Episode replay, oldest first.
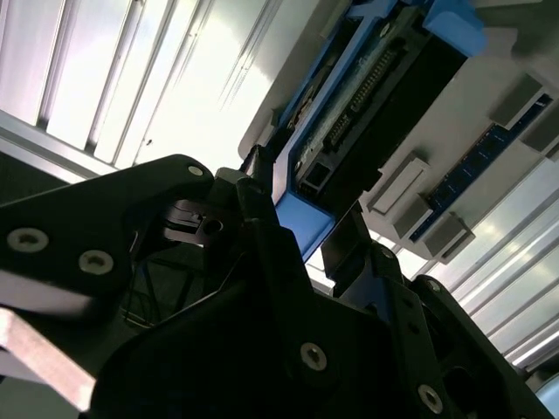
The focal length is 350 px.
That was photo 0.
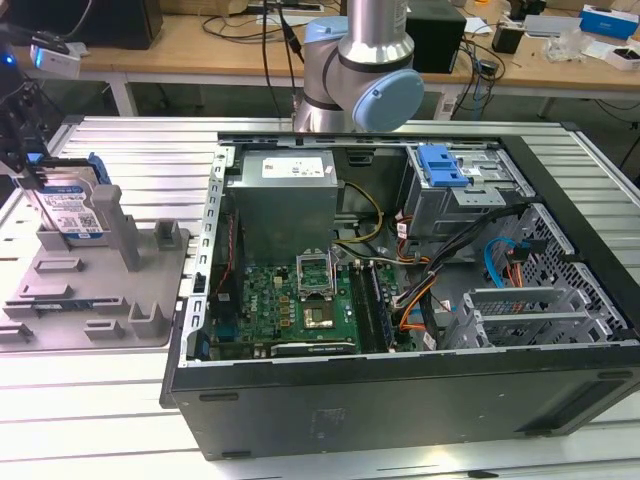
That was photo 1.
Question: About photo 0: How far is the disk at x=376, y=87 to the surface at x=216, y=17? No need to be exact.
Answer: They're about 17 cm apart.

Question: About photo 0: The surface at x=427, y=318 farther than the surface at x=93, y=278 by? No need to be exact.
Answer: 5 cm farther.

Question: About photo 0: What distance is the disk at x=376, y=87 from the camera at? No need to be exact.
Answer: Roughly 11 cm from the viewpoint.

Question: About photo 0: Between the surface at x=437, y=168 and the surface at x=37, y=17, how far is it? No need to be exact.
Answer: They're about 32 cm apart.

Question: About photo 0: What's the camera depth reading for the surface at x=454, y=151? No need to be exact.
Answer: 27 cm from the camera.

